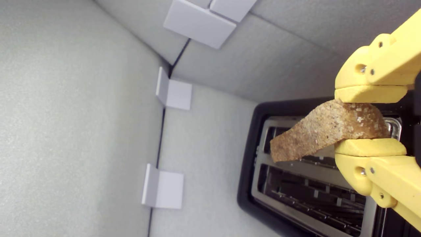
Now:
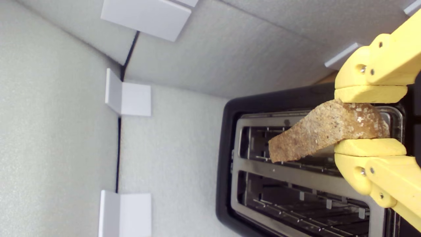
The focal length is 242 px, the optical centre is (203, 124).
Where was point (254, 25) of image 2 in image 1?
[289, 40]
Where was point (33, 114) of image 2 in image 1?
[107, 97]
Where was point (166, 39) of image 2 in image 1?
[212, 46]
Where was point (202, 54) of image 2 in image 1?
[240, 61]
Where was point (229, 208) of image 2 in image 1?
[249, 195]
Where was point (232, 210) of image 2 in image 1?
[251, 197]
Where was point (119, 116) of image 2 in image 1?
[164, 107]
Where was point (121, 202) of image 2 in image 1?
[160, 177]
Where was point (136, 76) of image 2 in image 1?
[182, 75]
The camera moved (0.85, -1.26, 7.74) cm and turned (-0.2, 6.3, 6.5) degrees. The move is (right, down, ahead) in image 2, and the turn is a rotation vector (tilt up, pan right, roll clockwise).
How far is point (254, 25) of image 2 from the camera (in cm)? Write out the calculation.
In image 1: (289, 40)
Lens distortion: small
Corrected for the turn = (289, 40) rotated by (0.2, -6.3, -6.5) degrees = (251, 34)
Shift in y = 34 - 25 = 9 px, too small to triangulate
Depth ≈ 41.5 cm
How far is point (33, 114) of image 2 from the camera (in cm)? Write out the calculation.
In image 1: (107, 97)
Lens distortion: small
Corrected for the turn = (107, 97) rotated by (0.2, -6.3, -6.5) degrees = (72, 108)
Shift in x = 72 - 33 = 39 px
Pixels from centre = 72 - 203 = -131 px
Depth = (focal length · move right - pixels from centre · move ahead) / shift = (242 · 0.85 - (-131) · 7.74) / 39 = (205.7 - (-1013.94)) / 39 = 1219.64 / 39 = 31.3 cm
